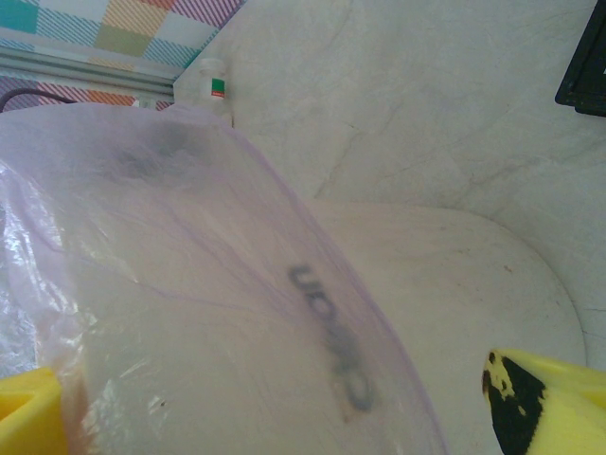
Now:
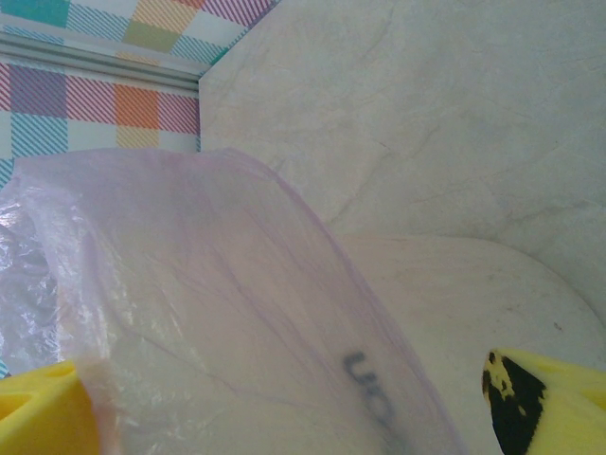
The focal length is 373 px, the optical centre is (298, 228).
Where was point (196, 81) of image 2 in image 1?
[171, 86]
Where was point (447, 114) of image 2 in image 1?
[409, 90]
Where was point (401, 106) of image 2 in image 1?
[367, 87]
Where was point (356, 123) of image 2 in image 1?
[325, 108]
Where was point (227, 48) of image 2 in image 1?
[199, 50]
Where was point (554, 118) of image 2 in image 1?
[504, 82]
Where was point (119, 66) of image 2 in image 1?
[92, 72]
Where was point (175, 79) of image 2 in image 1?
[150, 83]
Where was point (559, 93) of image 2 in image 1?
[507, 59]
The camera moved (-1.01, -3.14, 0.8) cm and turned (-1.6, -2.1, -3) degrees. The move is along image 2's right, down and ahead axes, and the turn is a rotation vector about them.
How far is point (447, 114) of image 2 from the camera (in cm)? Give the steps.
In image 1: (409, 90)
Lens distortion: small
Corrected for the turn = (409, 90) rotated by (1.6, 2.1, 3) degrees = (433, 83)
Parallax in y = 83 - 114 = -31 px
Pixels from centre = 83 - 228 = -145 px
Depth = (focal length * move down - pixels from centre * move ahead) / parallax = (373 * (-3.14) - (-145) * 0.8) / (-31) = (-1171.22 - (-116)) / (-31) = -1055.22 / (-31) = 34.0 cm
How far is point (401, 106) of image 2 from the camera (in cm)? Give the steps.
In image 1: (367, 87)
Lens distortion: small
Corrected for the turn = (367, 87) rotated by (1.6, 2.1, 3) degrees = (390, 78)
Parallax in y = 78 - 106 = -28 px
Pixels from centre = 78 - 228 = -150 px
Depth = (focal length * move down - pixels from centre * move ahead) / parallax = (373 * (-3.14) - (-150) * 0.8) / (-28) = (-1171.22 - (-120)) / (-28) = -1051.22 / (-28) = 37.5 cm
